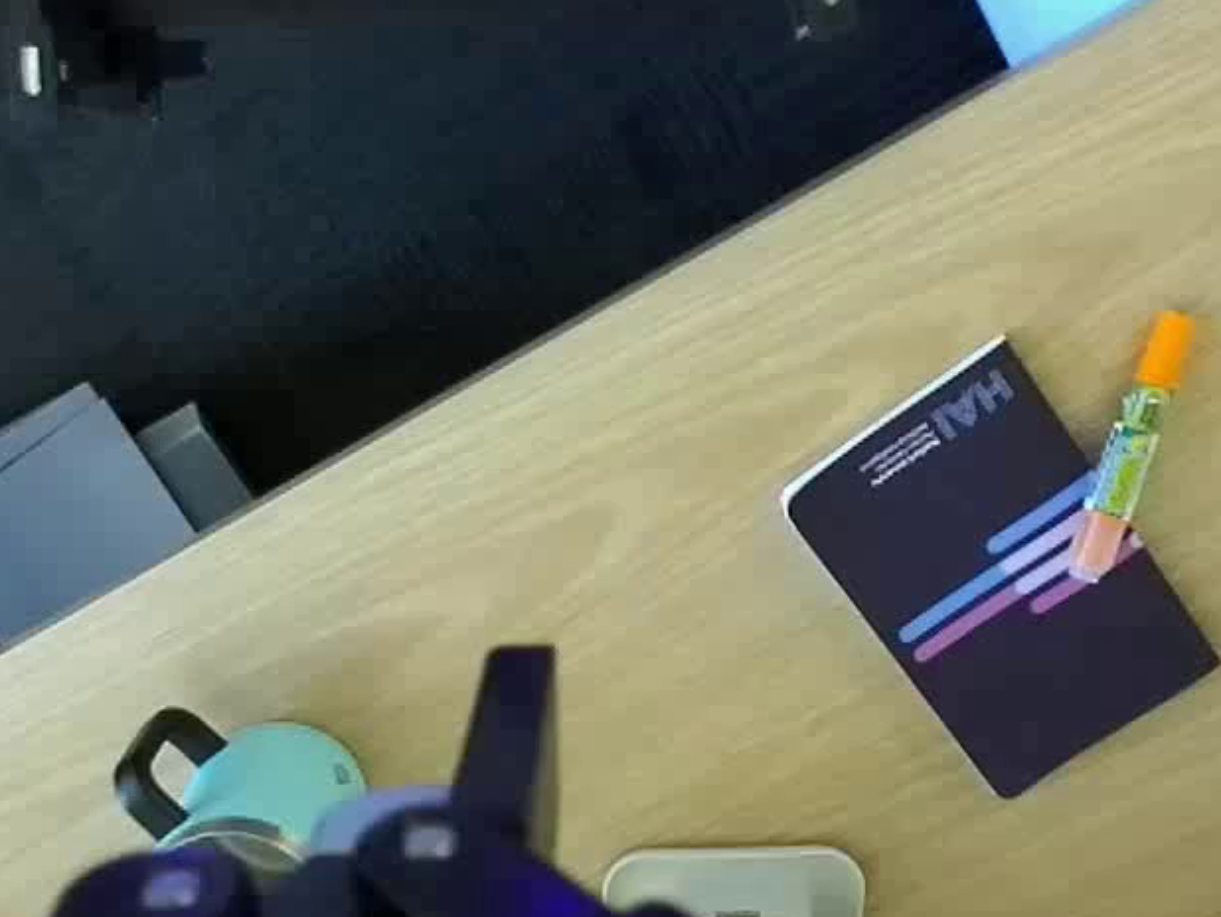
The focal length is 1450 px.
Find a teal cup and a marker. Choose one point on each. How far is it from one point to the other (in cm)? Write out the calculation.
Teal cup: pixel (281, 775), depth ≈ 70.8 cm
Marker: pixel (1115, 489), depth ≈ 69.6 cm
Gap across the image ≈ 42.7 cm
Depth gap = 70.8 − 69.6 = 1.2 cm
Straight-line distance = √(gap across the image² + depth gap²) = √(42.7² + 1.2²) = 42.7 cm
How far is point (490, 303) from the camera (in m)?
1.461
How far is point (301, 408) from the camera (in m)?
1.488
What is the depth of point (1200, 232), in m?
0.679
